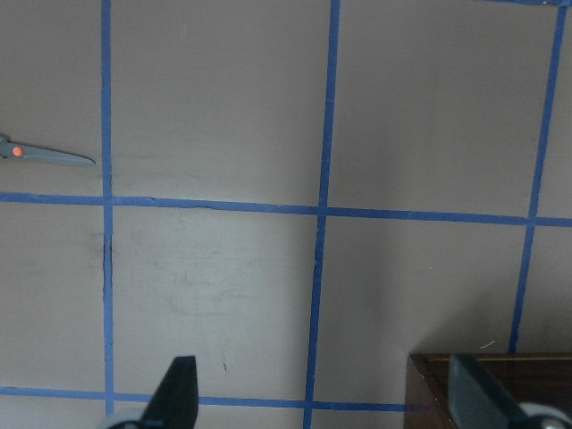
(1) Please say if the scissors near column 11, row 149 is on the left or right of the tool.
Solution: Left
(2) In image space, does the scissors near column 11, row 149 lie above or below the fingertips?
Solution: Above
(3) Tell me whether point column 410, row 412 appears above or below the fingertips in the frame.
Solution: Below
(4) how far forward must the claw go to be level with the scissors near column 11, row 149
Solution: 11.9 in
